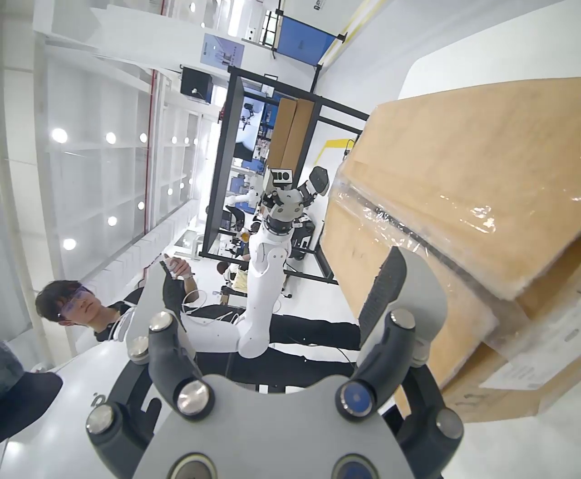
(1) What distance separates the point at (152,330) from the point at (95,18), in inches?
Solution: ~182 inches
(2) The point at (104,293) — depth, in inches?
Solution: That's 147 inches.
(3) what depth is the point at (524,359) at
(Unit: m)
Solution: The point at (524,359) sits about 0.12 meters away.
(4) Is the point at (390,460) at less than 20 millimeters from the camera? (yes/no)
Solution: no
